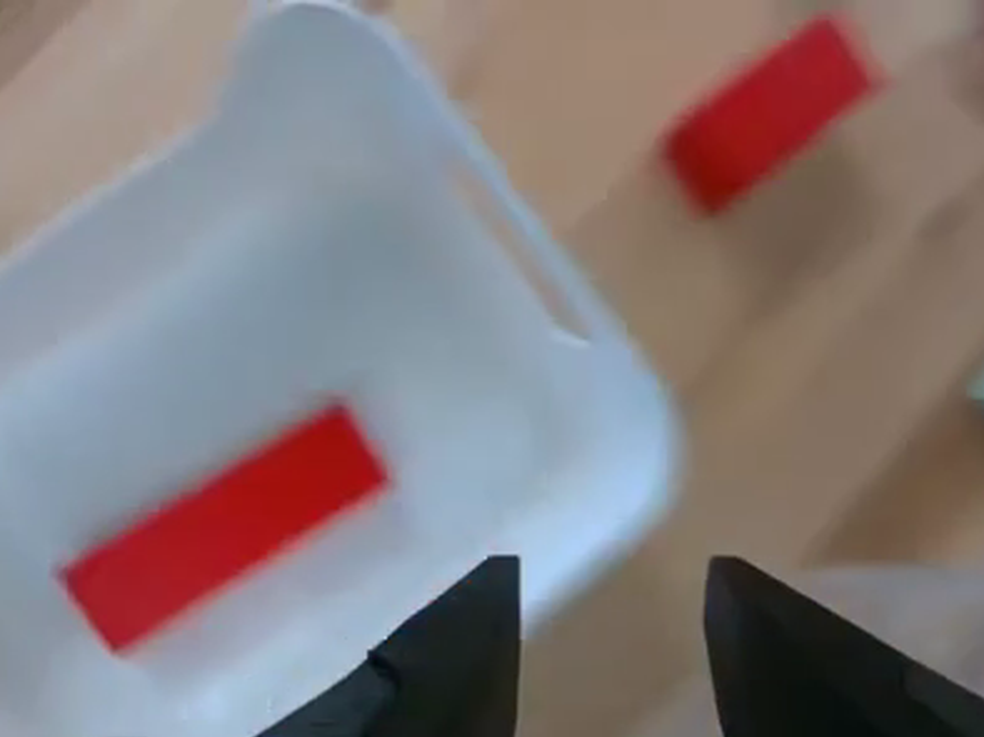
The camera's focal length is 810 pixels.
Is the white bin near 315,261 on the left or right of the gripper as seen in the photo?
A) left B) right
A
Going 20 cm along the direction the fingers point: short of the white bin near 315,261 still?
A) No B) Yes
A
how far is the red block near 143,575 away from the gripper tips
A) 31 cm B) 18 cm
B
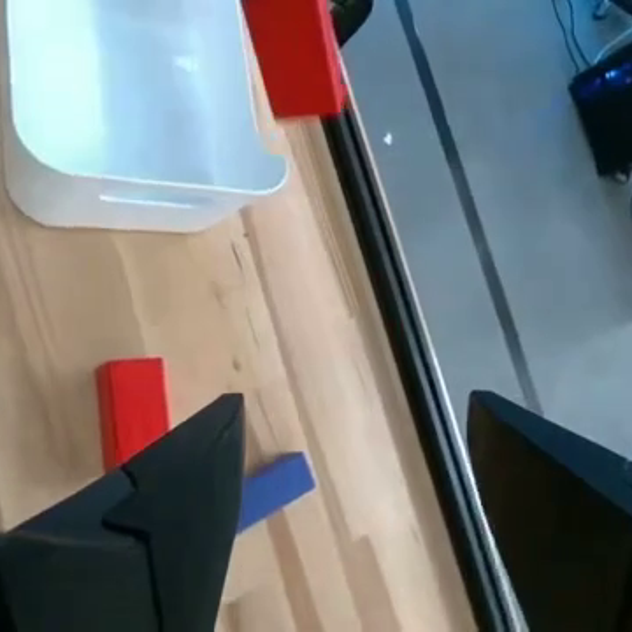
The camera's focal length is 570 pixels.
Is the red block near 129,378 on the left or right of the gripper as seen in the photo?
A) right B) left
B
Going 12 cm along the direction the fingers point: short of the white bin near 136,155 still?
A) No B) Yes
B
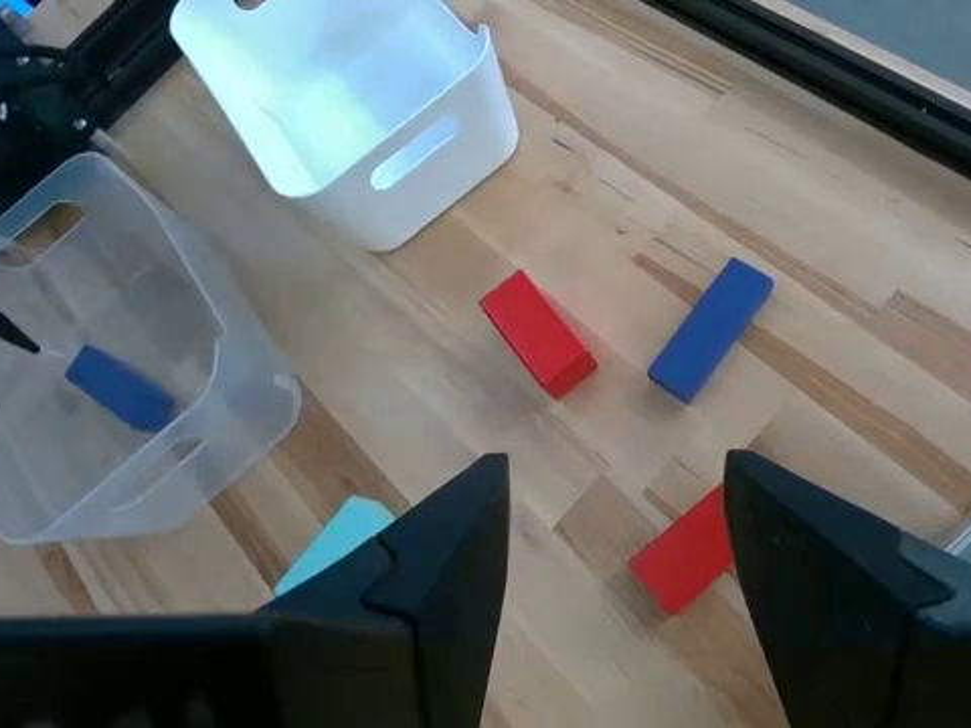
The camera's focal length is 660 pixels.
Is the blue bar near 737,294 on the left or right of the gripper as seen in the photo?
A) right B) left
A
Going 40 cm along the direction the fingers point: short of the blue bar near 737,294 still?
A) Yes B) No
B
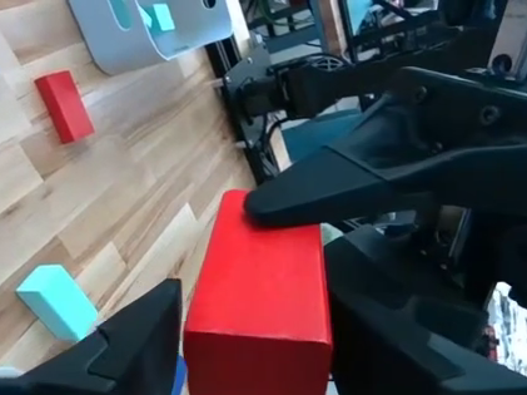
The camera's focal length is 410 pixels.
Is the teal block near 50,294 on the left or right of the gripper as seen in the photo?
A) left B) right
A
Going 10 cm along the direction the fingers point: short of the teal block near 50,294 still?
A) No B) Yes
B
